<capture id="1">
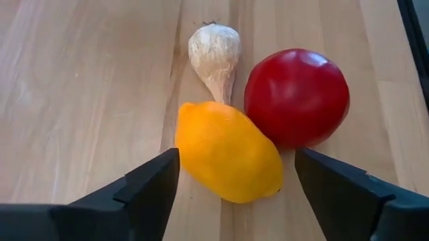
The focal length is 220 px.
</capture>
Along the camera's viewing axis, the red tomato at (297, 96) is 12.8 centimetres out.
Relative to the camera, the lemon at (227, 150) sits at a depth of 12.0 centimetres.
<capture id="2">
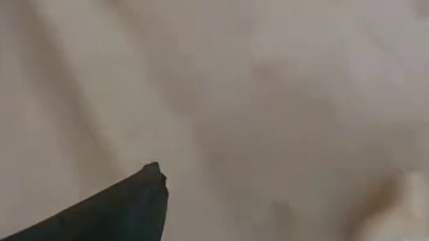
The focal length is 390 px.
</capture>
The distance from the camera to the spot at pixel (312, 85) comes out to 20.8 centimetres.
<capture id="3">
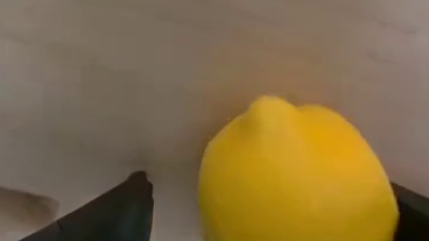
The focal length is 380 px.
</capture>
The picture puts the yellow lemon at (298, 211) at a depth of 7.6 centimetres.
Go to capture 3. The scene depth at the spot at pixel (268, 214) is 7.7 centimetres.
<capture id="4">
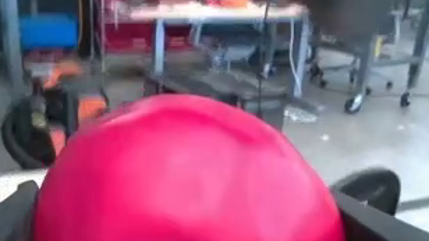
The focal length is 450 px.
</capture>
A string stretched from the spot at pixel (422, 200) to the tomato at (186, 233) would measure 251.2 centimetres.
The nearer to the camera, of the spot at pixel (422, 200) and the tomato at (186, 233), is the tomato at (186, 233).
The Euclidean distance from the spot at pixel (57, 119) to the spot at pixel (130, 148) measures 180.8 centimetres.
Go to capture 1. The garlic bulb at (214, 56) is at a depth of 15.6 centimetres.
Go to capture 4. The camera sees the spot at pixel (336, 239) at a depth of 8.9 centimetres.
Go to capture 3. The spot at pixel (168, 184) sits 11.4 centimetres from the camera.
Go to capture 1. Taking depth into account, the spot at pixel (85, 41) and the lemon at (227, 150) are 16.1 centimetres apart.
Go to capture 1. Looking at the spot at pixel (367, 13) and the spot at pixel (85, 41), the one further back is the spot at pixel (367, 13).
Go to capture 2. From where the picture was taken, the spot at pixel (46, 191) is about 25.2 centimetres away.
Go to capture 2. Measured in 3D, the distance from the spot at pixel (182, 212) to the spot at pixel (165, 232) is 1.6 centimetres.
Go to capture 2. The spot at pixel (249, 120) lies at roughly 21.8 centimetres from the camera.
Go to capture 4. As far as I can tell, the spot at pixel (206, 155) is 7.9 centimetres from the camera.
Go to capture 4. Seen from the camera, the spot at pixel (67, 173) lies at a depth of 8.1 centimetres.
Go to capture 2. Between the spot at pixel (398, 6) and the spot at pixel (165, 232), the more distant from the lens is the spot at pixel (165, 232).
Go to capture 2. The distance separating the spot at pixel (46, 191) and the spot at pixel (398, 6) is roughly 23.2 centimetres.
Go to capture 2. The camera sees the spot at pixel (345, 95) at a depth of 20.3 centimetres.
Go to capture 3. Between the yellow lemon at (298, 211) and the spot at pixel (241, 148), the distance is 1.8 centimetres.
